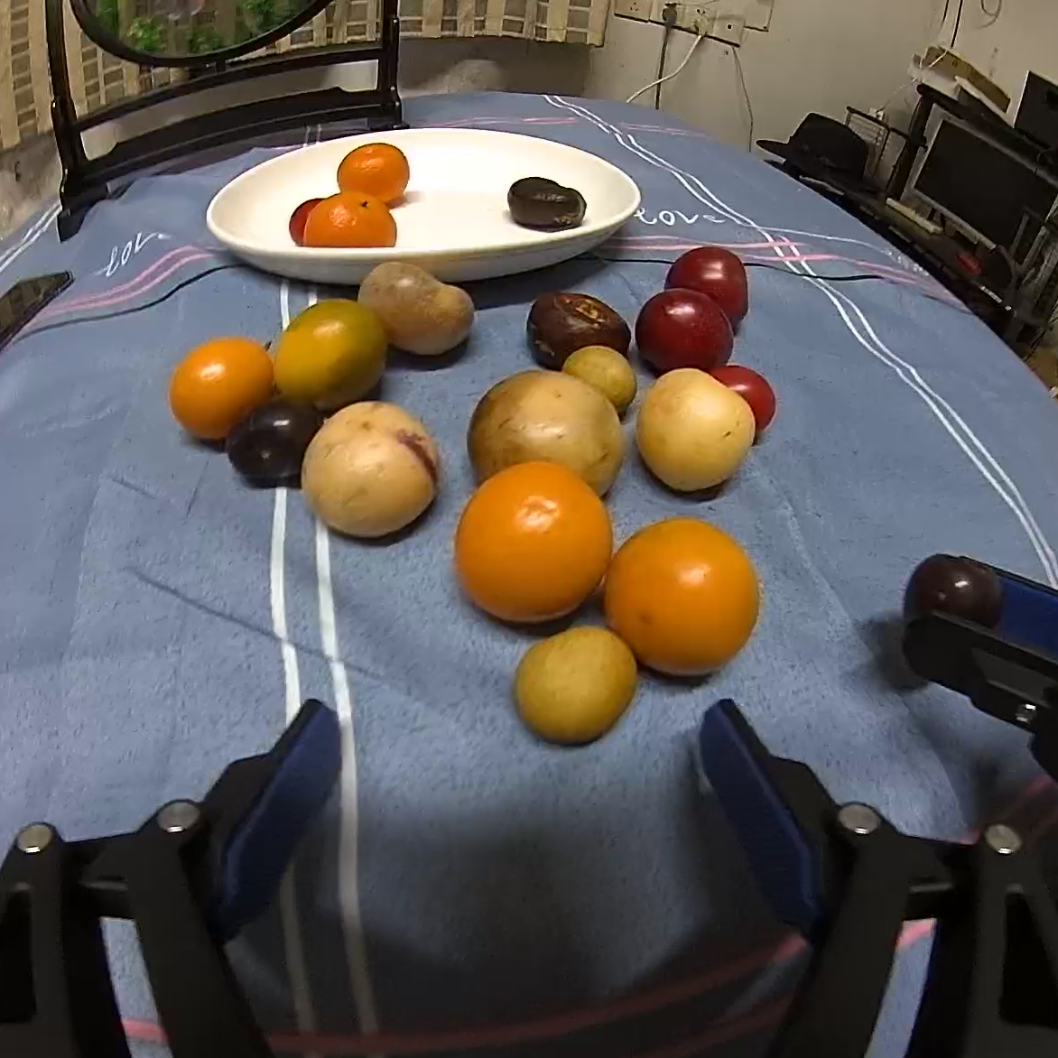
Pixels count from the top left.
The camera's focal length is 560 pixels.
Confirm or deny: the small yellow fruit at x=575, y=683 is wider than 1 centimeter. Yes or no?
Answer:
Yes.
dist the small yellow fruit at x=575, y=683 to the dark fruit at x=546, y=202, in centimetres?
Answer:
Roughly 26.5 centimeters.
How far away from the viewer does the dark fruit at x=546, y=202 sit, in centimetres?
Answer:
Roughly 26.1 centimeters.
